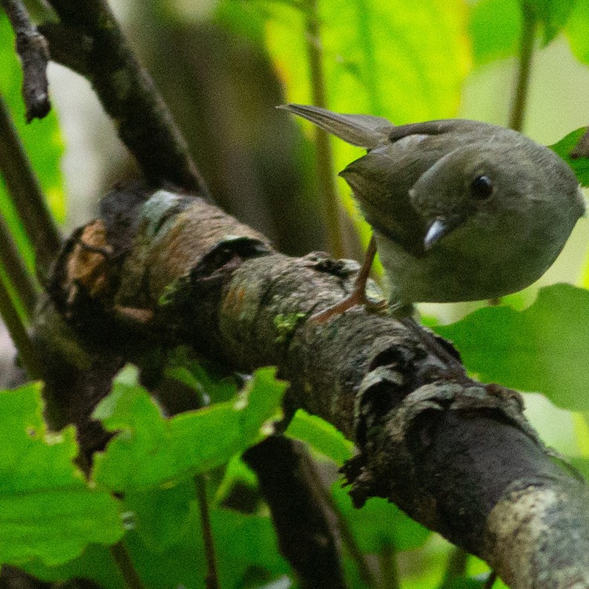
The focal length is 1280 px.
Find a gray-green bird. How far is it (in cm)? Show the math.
Location: (453, 205)
Endpoints: (280, 107), (567, 237)
Size in the image = √((567 - 280)² + (237 - 107)²) = 315 px
Actual size ≈ 10.4 cm
Depth = focal length × actual size / size in the image = 1280 × 10.4 / 315 = 42.3 cm
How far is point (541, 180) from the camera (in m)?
0.42
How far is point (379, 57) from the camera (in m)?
0.52
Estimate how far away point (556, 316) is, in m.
0.37
